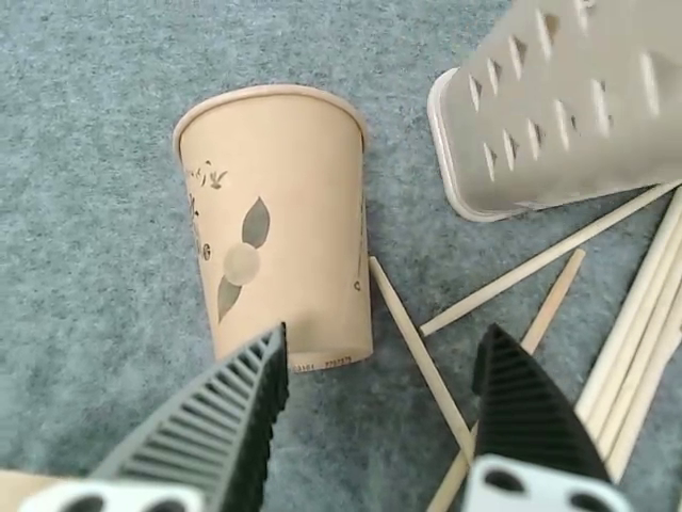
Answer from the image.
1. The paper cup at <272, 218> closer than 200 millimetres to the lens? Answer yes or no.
Yes
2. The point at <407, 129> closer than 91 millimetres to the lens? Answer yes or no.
No
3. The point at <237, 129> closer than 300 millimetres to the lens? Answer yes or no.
Yes
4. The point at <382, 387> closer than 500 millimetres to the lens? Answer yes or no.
Yes
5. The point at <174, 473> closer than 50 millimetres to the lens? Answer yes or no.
No
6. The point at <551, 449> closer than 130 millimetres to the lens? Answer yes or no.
Yes
